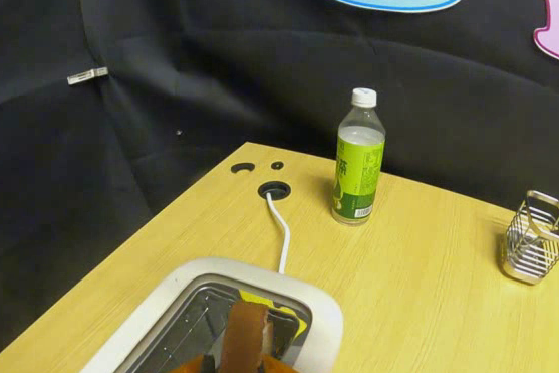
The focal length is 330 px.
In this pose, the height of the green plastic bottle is 21.7 cm.
